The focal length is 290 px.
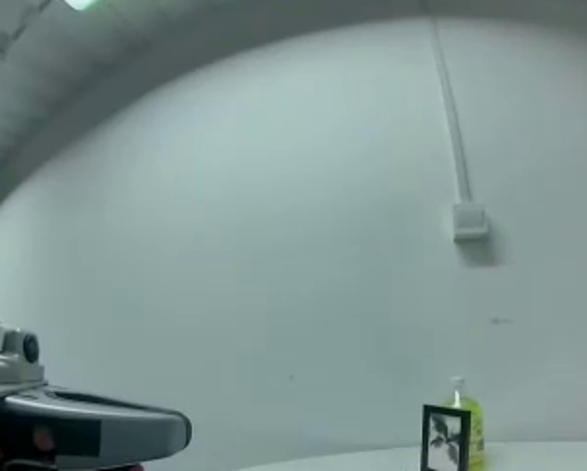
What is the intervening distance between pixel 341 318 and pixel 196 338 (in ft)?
1.56

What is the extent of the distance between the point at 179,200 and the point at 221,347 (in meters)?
0.53

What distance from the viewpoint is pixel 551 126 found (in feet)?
2.28

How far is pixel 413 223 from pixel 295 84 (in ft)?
2.17

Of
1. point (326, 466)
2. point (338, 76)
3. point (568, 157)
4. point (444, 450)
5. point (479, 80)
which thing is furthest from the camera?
point (338, 76)

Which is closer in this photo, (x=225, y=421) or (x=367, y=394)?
(x=367, y=394)

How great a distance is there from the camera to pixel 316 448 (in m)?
0.67

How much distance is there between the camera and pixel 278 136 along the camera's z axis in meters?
1.01

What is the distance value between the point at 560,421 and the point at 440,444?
397 millimetres

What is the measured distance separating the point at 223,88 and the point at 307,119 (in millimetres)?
416

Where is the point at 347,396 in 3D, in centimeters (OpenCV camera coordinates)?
(12.3, 41.5, 68.6)

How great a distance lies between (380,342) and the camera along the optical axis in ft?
2.29

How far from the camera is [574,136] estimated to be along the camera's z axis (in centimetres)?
65.6

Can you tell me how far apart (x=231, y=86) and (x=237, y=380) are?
104.0 centimetres

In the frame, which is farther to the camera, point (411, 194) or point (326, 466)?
point (411, 194)

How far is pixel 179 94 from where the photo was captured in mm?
1294

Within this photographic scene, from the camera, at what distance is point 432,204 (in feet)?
2.48

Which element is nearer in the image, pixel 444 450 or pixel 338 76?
pixel 444 450

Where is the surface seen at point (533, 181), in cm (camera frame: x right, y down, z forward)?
(64.0, -20.1, 66.6)

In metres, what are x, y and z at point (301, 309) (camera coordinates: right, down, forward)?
(0.016, 0.198, 0.809)

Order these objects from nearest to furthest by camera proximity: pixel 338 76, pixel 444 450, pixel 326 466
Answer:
1. pixel 444 450
2. pixel 326 466
3. pixel 338 76

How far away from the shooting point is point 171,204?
3.640ft

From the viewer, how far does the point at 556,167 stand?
2.134 ft
